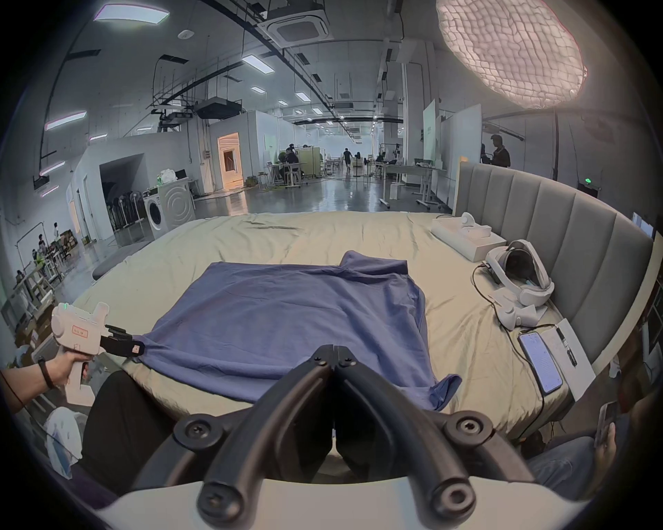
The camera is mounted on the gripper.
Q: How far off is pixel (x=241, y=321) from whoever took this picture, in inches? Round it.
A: 16
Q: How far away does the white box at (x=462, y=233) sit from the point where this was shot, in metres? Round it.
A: 0.65
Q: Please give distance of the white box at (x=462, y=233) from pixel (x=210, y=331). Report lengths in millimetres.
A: 871
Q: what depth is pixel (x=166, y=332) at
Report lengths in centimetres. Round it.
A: 34
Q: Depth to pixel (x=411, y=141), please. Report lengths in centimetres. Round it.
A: 477
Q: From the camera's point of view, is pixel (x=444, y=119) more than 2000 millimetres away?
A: Yep
